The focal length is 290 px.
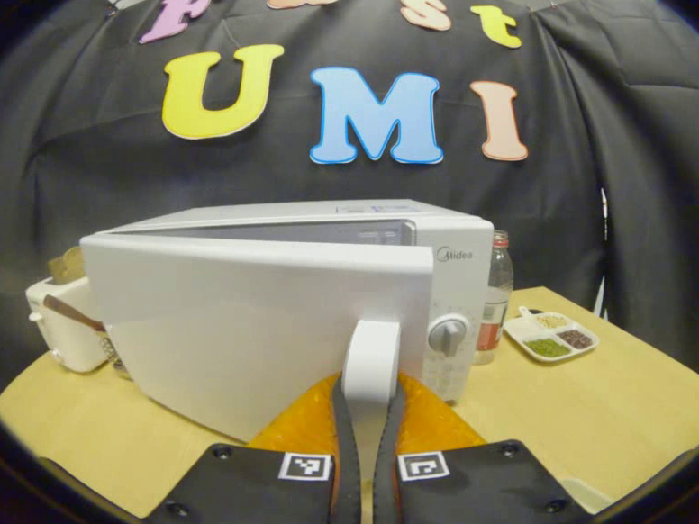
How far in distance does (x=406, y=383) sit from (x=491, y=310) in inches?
11.80

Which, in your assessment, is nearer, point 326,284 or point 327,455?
point 327,455

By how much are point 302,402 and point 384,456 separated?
0.047 metres

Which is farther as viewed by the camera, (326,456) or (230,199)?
(230,199)

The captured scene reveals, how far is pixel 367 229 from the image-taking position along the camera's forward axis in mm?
241

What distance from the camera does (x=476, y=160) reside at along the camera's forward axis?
0.723 m

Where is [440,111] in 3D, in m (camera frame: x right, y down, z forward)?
(0.256, -0.482, 0.679)

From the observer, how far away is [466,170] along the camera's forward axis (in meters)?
0.724

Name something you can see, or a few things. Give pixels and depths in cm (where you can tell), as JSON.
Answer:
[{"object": "clear bottle", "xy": [496, 295]}, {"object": "white toaster", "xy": [62, 327]}, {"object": "white microwave oven", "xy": [454, 277], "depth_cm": 25.2}]

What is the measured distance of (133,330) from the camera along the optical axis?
18.0 centimetres

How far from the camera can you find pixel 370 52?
612 mm

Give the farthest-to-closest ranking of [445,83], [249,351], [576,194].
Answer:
[576,194] → [445,83] → [249,351]

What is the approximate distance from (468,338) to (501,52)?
110.4 cm

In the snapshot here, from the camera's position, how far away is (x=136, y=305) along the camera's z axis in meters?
0.167

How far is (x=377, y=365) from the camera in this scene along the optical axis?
11.5cm

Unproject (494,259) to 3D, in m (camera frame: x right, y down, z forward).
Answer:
(0.194, -0.001, 0.353)

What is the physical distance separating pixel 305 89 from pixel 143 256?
67.9 cm

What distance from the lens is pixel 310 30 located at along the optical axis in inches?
22.34
